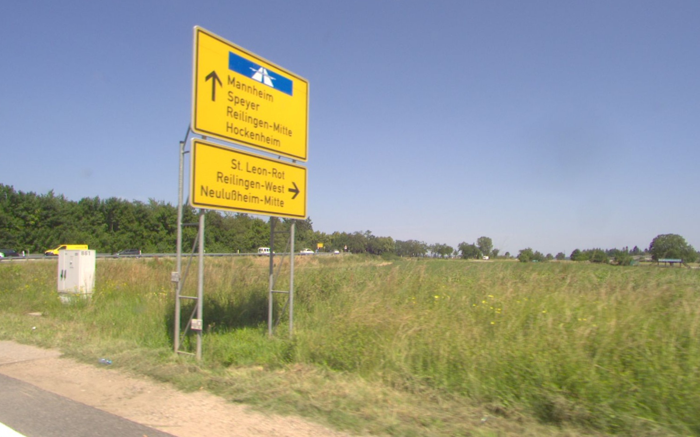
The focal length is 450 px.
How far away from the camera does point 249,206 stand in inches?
273

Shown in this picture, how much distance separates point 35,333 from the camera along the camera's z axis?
8.00 m

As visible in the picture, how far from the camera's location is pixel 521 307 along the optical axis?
708 centimetres

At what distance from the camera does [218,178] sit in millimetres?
6495

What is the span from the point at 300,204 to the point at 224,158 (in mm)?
1652

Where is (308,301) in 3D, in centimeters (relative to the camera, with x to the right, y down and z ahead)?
(-87, 167, 944)

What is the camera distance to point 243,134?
6906 mm

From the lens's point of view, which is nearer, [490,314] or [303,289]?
[490,314]

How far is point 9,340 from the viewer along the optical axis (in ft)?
24.8

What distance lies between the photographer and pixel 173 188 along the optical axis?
244 inches

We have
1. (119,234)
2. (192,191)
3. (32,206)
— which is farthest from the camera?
(119,234)

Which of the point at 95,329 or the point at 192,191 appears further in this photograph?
the point at 95,329

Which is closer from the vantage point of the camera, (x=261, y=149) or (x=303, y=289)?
(x=261, y=149)

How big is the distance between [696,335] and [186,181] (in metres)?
6.50

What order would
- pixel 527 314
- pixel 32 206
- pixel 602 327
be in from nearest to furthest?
1. pixel 602 327
2. pixel 527 314
3. pixel 32 206

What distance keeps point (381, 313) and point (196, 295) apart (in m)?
4.36

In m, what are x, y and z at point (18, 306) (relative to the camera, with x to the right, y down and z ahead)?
(-8.15, 2.10, 11.45)

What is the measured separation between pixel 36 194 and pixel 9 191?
10.6 ft

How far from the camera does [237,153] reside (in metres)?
6.79

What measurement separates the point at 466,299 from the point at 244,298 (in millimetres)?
4399

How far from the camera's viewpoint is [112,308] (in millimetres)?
10002

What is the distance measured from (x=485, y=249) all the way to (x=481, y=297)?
44.0 inches

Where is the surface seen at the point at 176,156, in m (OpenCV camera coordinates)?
(-2.36, -0.80, 6.35)
